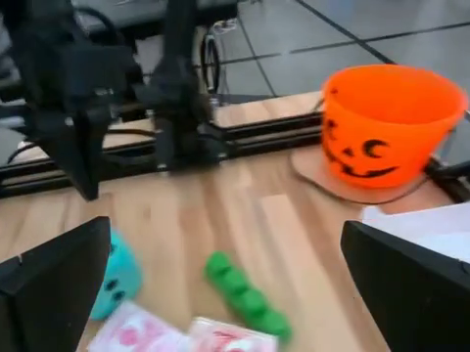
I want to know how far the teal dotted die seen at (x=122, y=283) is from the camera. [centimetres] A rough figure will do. 37
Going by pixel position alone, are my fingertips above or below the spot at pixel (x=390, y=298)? above
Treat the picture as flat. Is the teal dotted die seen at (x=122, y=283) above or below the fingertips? below
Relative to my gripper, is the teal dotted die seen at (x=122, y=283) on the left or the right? left
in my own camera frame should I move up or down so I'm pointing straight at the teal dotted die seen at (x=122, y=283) down
